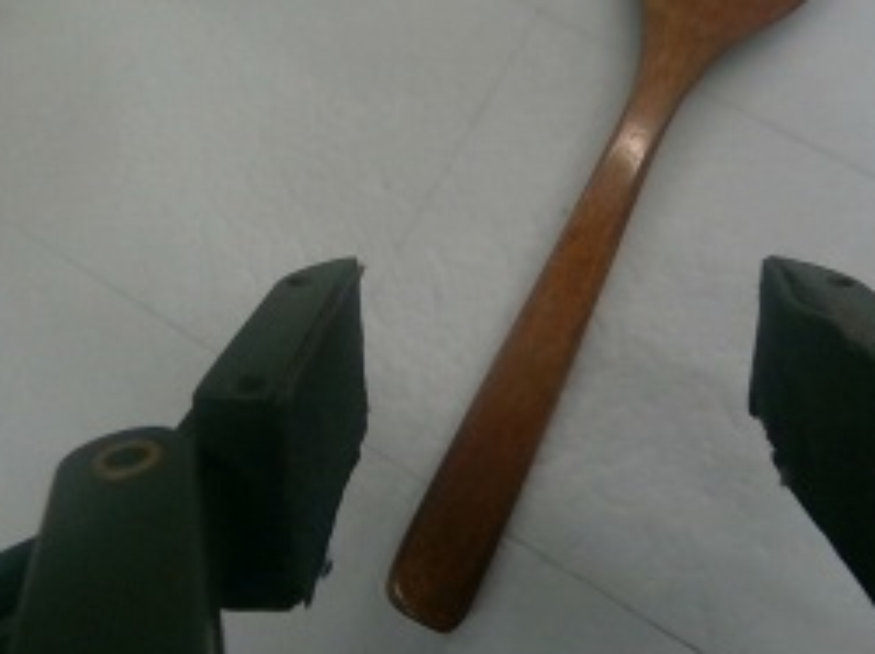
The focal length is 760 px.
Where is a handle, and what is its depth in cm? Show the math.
Pixel: (449, 543)
Opposite edges: (416, 616), (672, 68)
Span in the image = √((672 - 416)² + (616 - 68)²) = 605 px
Actual span ≈ 11.1 cm
Depth = focal length · actual span / span in the image = 760 · 11.1 / 605 = 13.9 cm
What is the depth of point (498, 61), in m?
0.155
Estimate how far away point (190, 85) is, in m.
0.160
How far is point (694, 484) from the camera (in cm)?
14.0
